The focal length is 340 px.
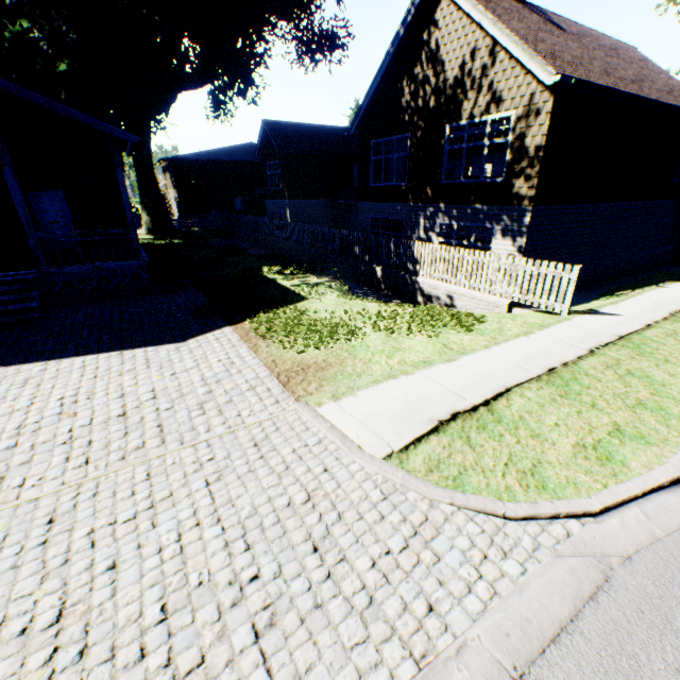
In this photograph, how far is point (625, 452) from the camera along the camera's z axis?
13.5 feet

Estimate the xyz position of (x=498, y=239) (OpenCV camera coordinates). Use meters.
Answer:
(5.81, -3.67, 12.44)

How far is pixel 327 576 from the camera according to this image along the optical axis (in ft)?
9.41

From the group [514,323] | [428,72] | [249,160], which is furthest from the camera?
[249,160]

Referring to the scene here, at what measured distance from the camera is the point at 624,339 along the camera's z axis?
7.16 m

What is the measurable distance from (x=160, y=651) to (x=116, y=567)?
89 centimetres

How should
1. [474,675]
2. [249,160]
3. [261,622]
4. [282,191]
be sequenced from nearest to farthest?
[474,675] < [261,622] < [282,191] < [249,160]

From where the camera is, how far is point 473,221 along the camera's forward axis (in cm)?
1318

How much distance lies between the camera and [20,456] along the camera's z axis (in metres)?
4.31

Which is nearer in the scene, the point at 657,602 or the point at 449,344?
the point at 657,602

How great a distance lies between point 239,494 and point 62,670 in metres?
1.68

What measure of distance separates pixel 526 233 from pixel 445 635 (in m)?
12.1

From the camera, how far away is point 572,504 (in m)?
3.43

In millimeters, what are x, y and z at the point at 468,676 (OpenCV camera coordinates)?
(859, 2256, 2281)

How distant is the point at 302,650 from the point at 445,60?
16855 millimetres

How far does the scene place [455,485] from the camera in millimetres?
3676

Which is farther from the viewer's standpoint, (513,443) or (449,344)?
(449,344)

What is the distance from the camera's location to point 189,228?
102ft

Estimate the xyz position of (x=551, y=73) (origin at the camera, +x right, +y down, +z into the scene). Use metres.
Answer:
(5.91, -7.42, 9.48)

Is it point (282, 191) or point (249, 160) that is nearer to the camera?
point (282, 191)

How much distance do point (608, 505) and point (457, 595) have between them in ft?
6.33

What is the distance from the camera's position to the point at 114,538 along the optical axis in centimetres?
321

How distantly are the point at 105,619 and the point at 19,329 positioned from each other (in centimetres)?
878
